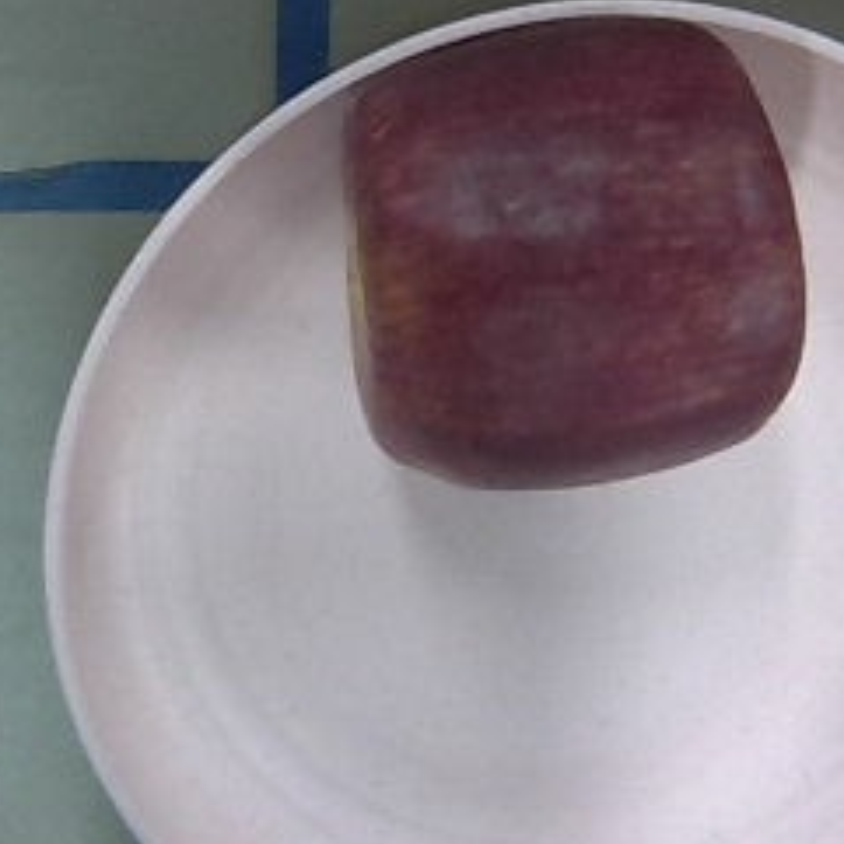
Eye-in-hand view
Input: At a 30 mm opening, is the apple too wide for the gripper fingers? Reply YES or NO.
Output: YES
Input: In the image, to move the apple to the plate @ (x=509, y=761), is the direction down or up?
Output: down
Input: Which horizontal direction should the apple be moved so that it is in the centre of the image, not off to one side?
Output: left
